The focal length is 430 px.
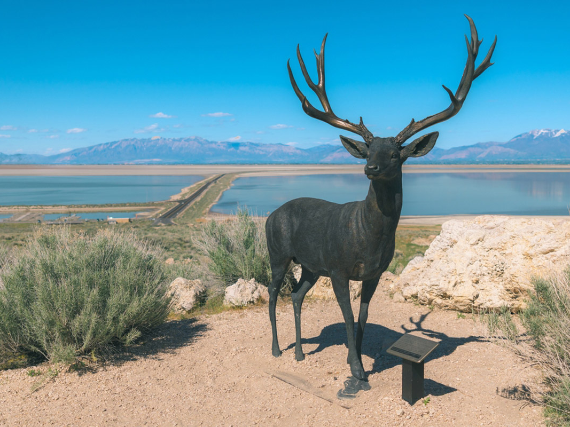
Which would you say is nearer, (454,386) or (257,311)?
(454,386)

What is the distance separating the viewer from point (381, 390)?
495 cm

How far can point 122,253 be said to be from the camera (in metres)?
7.27

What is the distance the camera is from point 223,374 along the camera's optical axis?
554 cm

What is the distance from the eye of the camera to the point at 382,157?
4037 millimetres

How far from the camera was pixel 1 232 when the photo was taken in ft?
113

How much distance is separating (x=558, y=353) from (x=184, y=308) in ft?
20.5

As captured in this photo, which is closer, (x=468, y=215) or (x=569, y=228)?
(x=569, y=228)

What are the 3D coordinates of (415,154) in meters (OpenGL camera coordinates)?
(1.27, 0.58, -4.14)

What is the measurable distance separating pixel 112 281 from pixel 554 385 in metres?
5.49

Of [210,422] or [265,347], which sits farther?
[265,347]

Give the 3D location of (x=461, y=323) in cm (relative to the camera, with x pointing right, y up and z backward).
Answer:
(295, -184, -707)

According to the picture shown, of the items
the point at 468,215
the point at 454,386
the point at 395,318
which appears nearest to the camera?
the point at 454,386

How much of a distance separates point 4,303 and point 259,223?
673 cm

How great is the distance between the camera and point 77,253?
6.72 meters

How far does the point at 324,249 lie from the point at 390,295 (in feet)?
13.7

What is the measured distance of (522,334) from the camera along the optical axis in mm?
5850

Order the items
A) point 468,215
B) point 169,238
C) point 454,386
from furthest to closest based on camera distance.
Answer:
point 468,215, point 169,238, point 454,386

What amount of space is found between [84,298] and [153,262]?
7.09ft

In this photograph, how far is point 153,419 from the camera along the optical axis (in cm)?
449

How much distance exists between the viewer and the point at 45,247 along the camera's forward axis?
743 centimetres

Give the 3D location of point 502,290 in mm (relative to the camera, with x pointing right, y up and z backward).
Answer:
(3663, -1289, -7089)

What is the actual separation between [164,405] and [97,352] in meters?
1.49
